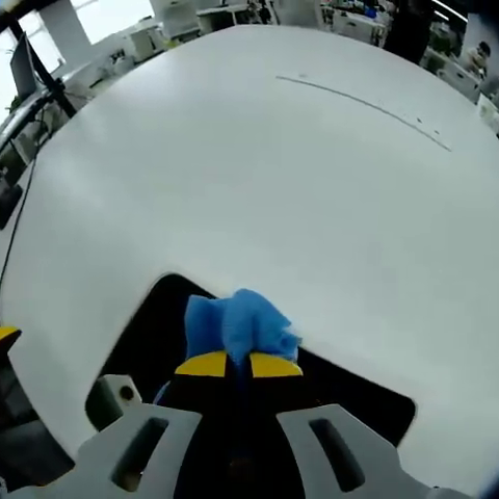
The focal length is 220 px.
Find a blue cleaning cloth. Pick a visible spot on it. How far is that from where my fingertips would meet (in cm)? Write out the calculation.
Where the fingertips would meet: at (247, 343), depth ~ 12.8 cm
Blue cleaning cloth: at (239, 324), depth ~ 11.0 cm
Ahead = object depth - fingertip depth = 11.0 - 12.8 = -1.8 cm
Right of the fingertips ~ -0.6 cm
Down from the fingertips ~ -1.9 cm
Distance = sqrt(ahead**2 + right**2 + down**2) = sqrt((-1.8)**2 + (-0.6)**2 + (-1.9)**2) = 2.7 cm
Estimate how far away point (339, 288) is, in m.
0.142
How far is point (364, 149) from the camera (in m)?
0.186
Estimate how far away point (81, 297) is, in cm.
17.2
